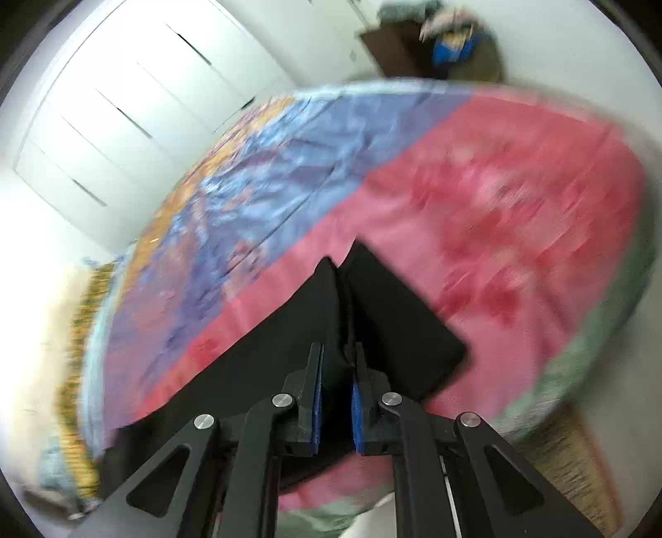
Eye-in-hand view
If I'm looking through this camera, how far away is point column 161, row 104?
About 134.7 cm
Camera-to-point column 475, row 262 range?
About 15.7 cm
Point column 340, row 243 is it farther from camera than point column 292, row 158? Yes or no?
No
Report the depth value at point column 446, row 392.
About 13.2 cm
